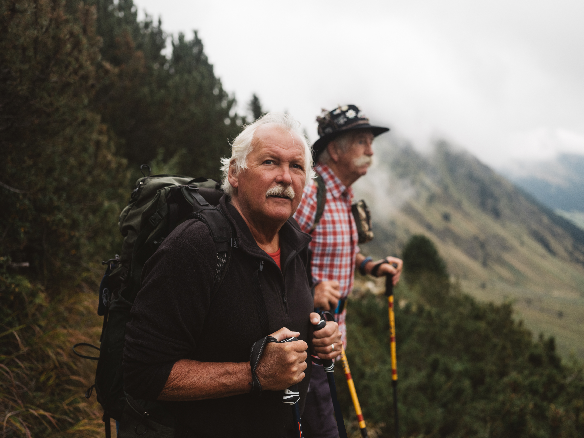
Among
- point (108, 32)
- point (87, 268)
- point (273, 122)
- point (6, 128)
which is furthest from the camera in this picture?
point (108, 32)

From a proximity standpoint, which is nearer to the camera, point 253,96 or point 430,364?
point 430,364

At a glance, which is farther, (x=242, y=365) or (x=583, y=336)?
(x=583, y=336)

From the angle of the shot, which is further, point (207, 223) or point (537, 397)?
point (537, 397)

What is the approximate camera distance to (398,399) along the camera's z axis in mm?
4789

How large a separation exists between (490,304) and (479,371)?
596cm

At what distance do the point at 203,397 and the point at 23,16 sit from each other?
11.8ft

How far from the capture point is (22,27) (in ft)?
9.76

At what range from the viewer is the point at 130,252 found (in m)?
1.68

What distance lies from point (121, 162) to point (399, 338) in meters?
7.05

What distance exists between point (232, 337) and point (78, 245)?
3371 millimetres

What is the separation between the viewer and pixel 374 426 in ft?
13.7

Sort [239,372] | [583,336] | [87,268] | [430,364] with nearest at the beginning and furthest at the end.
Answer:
1. [239,372]
2. [87,268]
3. [430,364]
4. [583,336]

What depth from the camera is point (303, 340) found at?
1.57m

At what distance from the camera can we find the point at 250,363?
1.28 m

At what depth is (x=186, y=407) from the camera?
1356 mm

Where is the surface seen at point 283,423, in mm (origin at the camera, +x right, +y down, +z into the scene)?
(-38, 927, 1513)

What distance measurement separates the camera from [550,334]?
40438 millimetres

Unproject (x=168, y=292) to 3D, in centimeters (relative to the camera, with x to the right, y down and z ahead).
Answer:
(-45, 27, 121)

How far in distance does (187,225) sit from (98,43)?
430cm

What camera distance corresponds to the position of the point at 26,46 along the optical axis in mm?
2910

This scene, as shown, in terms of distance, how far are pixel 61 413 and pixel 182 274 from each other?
2384 millimetres

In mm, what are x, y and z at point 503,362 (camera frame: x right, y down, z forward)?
(3951, 2686, 6234)
